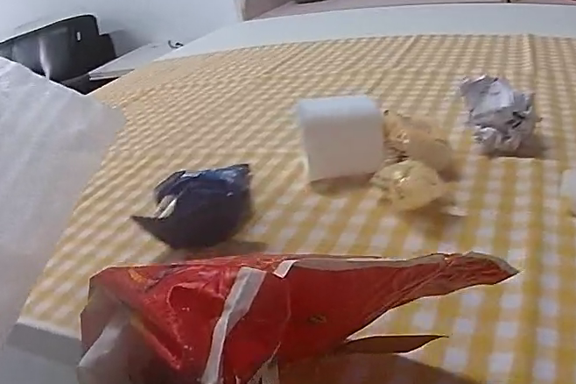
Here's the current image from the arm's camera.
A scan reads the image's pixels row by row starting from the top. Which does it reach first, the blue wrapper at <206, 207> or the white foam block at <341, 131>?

the white foam block

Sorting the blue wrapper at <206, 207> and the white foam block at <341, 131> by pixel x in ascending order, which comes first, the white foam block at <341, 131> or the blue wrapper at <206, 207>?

the blue wrapper

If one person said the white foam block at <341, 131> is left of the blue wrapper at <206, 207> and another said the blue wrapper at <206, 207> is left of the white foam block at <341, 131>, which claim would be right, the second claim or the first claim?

the second claim

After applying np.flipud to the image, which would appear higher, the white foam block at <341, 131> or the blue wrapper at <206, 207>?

the blue wrapper

